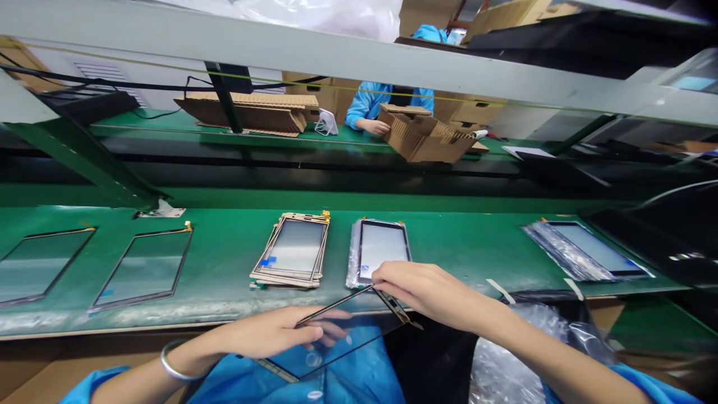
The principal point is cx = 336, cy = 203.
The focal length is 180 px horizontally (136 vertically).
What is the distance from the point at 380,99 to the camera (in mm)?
1157

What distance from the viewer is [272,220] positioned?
511 millimetres

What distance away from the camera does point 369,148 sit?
114.3cm

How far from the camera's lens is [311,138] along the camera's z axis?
1014 mm

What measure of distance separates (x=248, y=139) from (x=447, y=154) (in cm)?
105.5

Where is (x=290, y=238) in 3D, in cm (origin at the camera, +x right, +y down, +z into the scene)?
(-11.0, 11.2, 43.0)

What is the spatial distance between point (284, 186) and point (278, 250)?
1.008 meters

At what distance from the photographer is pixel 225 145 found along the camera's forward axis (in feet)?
3.432

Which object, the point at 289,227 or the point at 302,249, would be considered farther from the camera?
the point at 289,227

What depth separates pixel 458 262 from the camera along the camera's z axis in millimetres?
486

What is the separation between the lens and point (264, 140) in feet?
3.300

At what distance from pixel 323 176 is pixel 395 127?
1.939 feet

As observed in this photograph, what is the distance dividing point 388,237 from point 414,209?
30.4 centimetres

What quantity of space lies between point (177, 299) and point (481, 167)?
1.638 m

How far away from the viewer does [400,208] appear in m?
0.684

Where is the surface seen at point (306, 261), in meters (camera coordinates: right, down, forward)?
(-0.064, 0.165, 0.386)

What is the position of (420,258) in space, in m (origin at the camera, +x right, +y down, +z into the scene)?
(0.227, 0.194, 0.479)

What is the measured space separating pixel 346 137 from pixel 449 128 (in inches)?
22.76

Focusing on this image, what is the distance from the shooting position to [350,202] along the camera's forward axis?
635mm
